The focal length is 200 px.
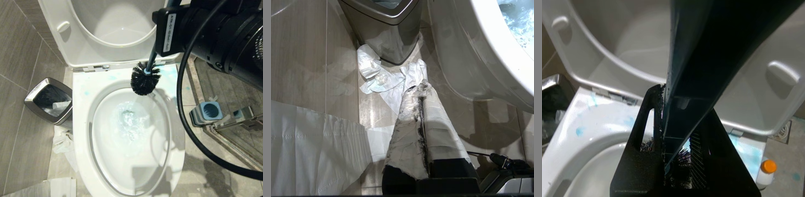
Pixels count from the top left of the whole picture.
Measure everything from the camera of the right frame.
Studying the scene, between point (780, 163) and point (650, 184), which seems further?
point (780, 163)

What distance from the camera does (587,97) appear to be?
1.439ft

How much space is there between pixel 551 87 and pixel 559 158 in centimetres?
33.0

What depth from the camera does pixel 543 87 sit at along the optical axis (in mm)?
609

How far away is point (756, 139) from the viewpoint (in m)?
0.391

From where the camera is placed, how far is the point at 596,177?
450 mm

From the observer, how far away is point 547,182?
35.5 cm

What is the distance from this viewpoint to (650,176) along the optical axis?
0.073 metres

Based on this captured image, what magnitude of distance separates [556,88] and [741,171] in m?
0.682

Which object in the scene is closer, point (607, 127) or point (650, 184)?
point (650, 184)

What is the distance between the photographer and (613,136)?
41.2cm

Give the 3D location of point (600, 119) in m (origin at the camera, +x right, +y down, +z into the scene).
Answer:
(-0.155, 0.045, 0.416)

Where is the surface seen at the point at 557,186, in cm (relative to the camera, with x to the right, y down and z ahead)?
(-22.9, 17.3, 37.1)

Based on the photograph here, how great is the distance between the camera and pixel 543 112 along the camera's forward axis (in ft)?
2.055

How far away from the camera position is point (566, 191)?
1.343 feet

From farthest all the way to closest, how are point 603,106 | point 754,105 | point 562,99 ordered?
1. point 562,99
2. point 603,106
3. point 754,105

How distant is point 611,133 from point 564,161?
0.345ft

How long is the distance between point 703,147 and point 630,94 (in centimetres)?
32.6

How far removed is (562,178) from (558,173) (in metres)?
0.022

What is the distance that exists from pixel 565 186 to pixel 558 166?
63 mm

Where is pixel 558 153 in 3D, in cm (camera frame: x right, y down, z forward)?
(-23.1, 11.0, 38.2)

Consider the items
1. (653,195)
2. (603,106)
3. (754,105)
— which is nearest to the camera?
(653,195)

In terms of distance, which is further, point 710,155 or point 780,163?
point 780,163
